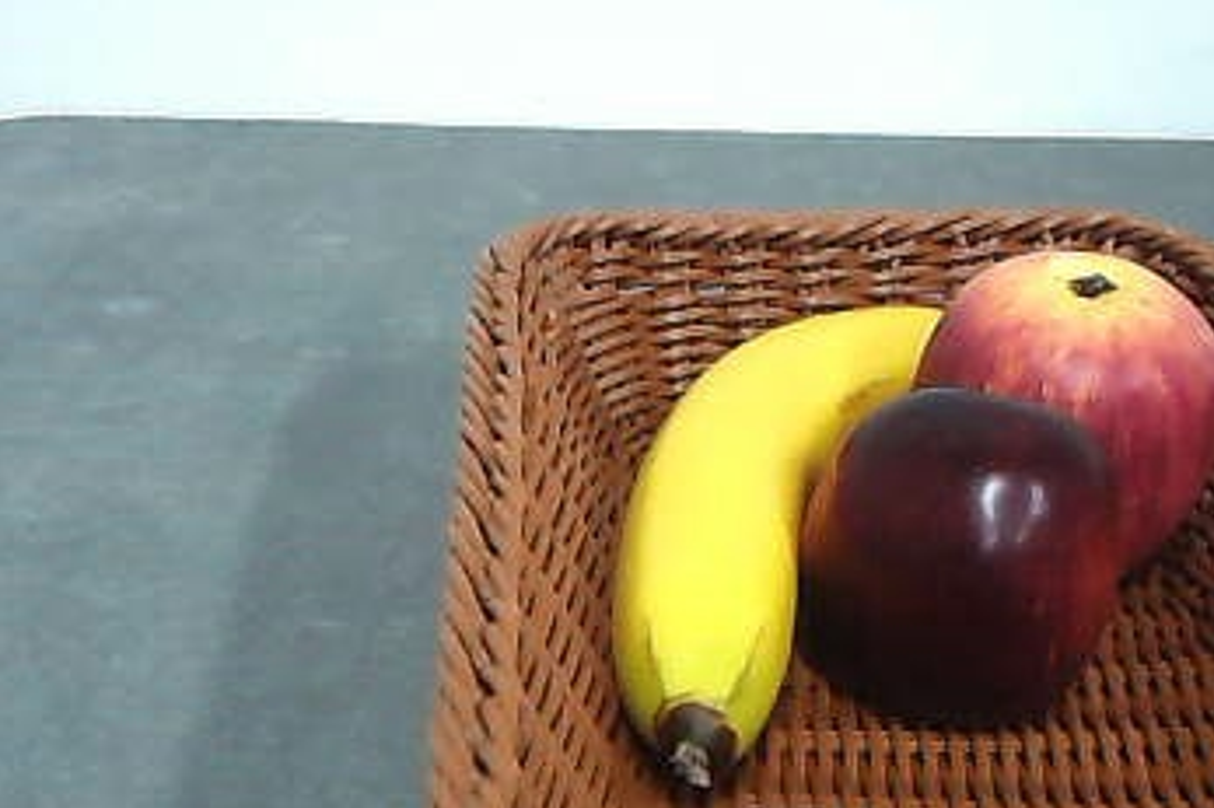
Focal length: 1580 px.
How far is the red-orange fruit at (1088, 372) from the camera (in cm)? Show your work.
Actual size ≈ 6.7 cm
Opposite edges: (982, 274), (1205, 482)
Size in pixels = √((1205 − 982)² + (482 − 274)²) = 305 px
Depth = focal length × actual size / size in pixels = 1580 × 6.7 / 305 = 34.7 cm
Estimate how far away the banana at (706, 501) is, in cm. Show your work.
Actual size ≈ 3.9 cm
Opposite edges: (637, 472), (798, 541)
Size in pixels = √((798 − 637)² + (541 − 472)²) = 175 px
Depth = focal length × actual size / size in pixels = 1580 × 3.9 / 175 = 35.2 cm
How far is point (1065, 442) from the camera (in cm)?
31.0
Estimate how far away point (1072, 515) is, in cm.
30.3
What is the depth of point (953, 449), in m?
0.31
